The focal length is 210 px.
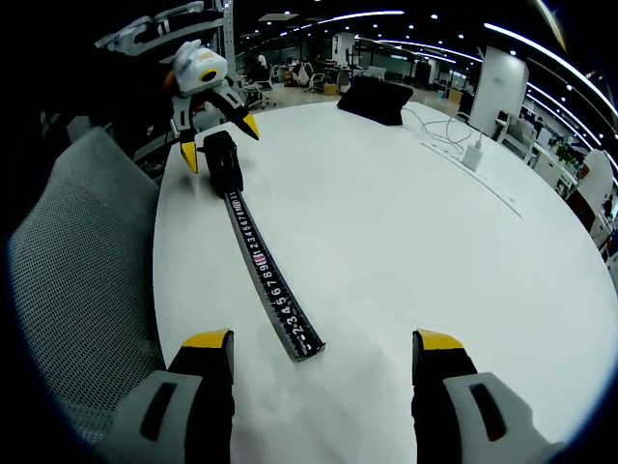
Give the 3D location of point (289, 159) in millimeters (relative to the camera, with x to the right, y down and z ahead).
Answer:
(-49, -141, 349)

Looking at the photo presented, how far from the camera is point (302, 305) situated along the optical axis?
0.580 ft

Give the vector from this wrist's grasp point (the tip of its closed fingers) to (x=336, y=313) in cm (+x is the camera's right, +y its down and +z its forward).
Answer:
(1.4, 0.6, 4.6)

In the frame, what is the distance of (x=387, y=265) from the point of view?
0.203 m

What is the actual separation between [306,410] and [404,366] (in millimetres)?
87

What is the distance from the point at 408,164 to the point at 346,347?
0.334 m

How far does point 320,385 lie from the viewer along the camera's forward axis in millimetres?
131

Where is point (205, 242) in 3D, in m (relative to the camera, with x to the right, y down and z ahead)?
(-0.137, 0.006, 0.226)

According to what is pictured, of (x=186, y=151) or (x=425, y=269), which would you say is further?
(x=186, y=151)

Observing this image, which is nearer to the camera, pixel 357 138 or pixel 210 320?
pixel 210 320

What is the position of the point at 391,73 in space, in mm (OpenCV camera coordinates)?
(2088, -4530, 4075)

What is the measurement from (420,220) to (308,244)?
15.1 centimetres

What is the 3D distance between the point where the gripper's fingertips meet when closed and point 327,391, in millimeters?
59

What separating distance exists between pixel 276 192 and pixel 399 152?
0.272 metres

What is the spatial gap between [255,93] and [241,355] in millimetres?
4017

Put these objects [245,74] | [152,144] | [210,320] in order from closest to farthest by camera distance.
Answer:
1. [210,320]
2. [152,144]
3. [245,74]

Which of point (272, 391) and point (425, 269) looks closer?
point (272, 391)

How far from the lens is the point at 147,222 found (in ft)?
0.861

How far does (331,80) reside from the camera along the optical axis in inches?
147.98

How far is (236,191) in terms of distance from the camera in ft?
0.895

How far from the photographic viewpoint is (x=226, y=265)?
0.670ft

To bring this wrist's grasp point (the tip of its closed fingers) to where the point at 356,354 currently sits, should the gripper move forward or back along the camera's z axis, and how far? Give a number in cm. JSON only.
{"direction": "forward", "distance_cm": 2.2}

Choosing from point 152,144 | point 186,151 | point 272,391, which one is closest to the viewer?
point 272,391

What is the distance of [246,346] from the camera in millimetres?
150

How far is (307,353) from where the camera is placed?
134 mm

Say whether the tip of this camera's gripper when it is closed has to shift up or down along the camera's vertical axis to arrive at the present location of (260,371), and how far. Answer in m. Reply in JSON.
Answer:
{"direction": "down", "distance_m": 0.048}

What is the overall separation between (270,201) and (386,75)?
6209 mm
